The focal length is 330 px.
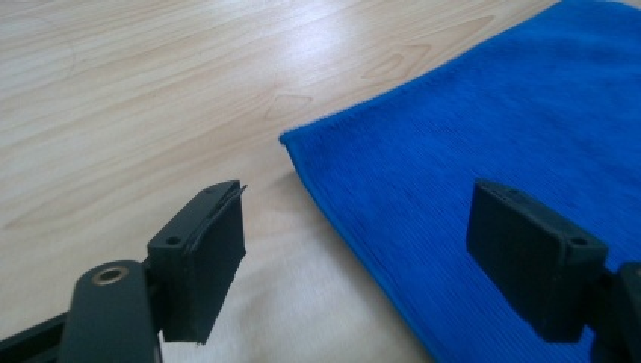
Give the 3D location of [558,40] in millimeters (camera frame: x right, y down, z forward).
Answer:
(167, -100, 229)

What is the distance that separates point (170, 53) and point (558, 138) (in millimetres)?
237

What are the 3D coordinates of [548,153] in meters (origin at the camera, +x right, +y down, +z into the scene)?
(0.124, -0.015, 0.178)

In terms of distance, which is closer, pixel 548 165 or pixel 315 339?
pixel 315 339

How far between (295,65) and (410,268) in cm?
14.0

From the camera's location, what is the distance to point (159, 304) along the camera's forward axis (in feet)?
0.21

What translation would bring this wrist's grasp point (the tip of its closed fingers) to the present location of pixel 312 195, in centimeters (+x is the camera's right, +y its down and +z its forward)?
(-1.4, -0.1, 4.4)

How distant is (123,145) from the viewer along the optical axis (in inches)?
6.59

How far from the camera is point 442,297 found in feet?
0.45

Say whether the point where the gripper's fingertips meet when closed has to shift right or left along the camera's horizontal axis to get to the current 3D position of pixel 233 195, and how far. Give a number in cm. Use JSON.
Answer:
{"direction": "left", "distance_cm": 3.4}

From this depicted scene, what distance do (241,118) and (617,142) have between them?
0.21 meters

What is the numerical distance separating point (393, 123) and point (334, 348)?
0.383 ft

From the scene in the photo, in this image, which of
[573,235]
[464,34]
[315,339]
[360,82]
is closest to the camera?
[573,235]

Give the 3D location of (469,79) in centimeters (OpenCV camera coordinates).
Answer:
(9.3, -6.4, 20.5)

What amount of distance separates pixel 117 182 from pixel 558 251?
172 millimetres

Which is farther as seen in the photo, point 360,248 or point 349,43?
point 349,43

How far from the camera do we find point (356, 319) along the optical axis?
132mm

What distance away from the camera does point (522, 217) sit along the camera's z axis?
3.06 inches

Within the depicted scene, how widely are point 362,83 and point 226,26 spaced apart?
103 millimetres

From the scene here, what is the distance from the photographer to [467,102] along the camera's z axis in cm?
19.5

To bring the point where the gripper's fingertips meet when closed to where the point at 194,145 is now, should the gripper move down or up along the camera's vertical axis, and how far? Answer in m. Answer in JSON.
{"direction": "up", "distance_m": 0.026}

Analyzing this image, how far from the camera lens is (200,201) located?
0.08m

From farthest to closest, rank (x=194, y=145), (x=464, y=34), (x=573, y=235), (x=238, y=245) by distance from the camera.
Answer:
(x=464, y=34) → (x=194, y=145) → (x=238, y=245) → (x=573, y=235)

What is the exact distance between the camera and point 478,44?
8.84 inches

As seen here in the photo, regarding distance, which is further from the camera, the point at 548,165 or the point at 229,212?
the point at 548,165

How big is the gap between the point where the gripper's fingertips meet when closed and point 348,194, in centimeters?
4.5

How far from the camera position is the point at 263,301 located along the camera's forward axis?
0.13m
